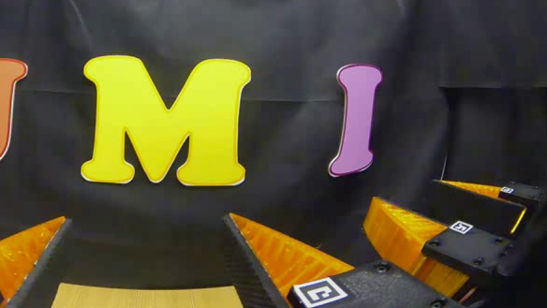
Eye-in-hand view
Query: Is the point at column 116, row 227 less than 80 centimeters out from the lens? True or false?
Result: true
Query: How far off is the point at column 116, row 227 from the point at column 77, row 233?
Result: 9.1 centimeters
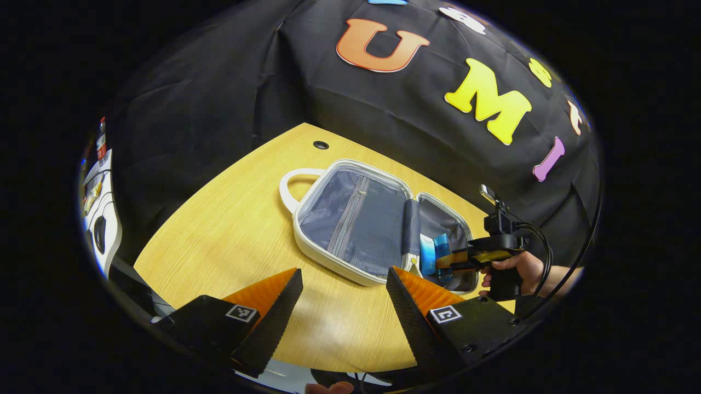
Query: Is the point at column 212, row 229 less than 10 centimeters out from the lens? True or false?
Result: false
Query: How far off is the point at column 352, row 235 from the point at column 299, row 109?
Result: 63.2 centimeters
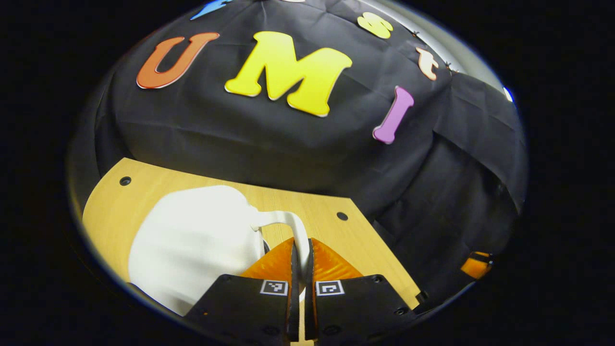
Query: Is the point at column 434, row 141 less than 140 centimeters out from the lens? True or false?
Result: true
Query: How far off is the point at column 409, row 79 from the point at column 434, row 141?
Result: 45.6 centimeters
